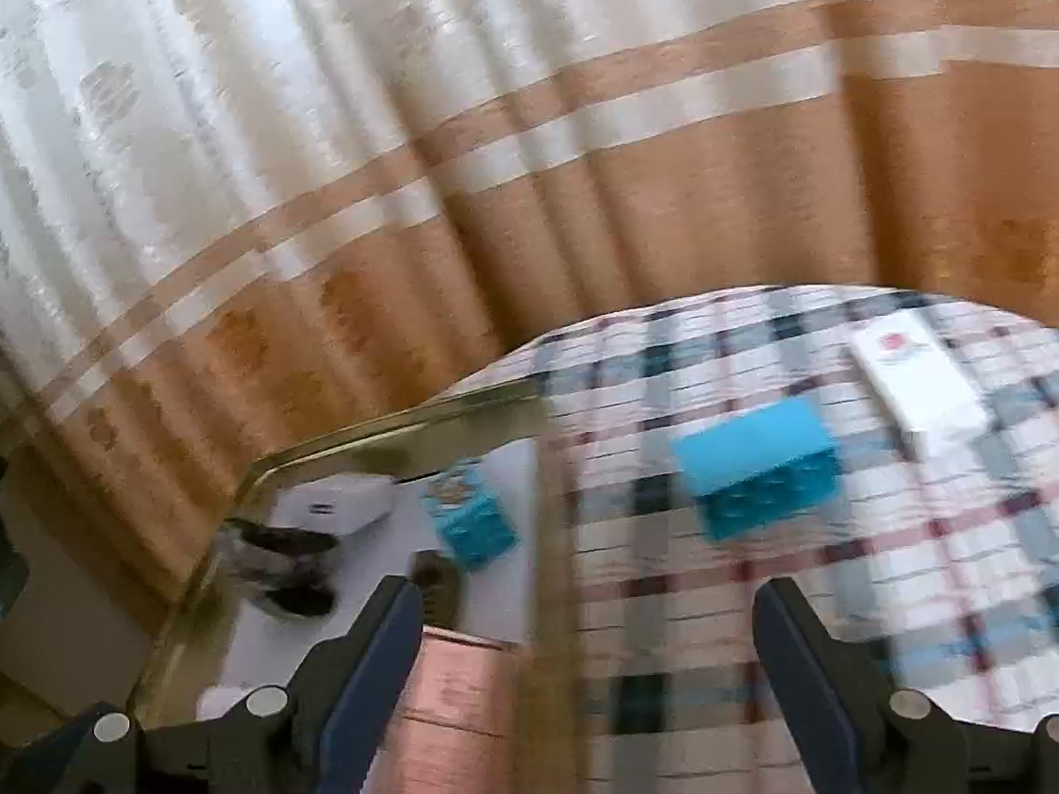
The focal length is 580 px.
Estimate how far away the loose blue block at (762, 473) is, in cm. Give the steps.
True span ≈ 4.9 cm
Opposite edges: (741, 415), (780, 521)
Apparent span = √((780 − 741)² + (521 − 415)²) = 113 px
Distance = focal length × true span / apparent span = 580 × 4.9 / 113 = 25.2 cm
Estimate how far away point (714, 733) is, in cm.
17.6
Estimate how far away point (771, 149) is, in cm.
34.9
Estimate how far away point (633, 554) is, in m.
0.253
